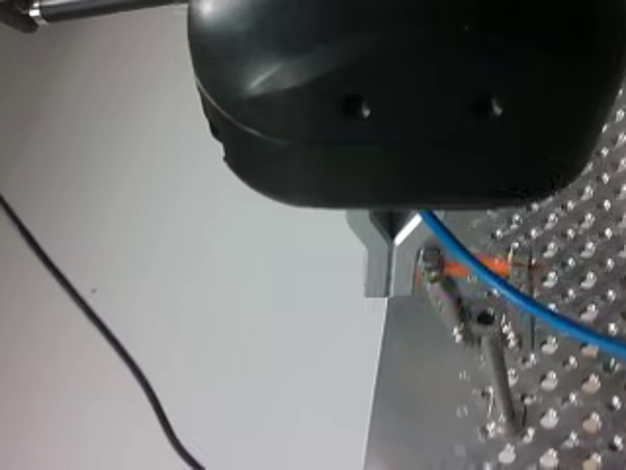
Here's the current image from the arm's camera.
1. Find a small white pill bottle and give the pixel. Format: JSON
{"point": null}
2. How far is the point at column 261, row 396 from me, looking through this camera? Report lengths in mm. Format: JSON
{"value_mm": 356}
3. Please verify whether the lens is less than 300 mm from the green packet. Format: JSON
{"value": null}
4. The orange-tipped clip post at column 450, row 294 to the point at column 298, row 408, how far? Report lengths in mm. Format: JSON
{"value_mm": 181}
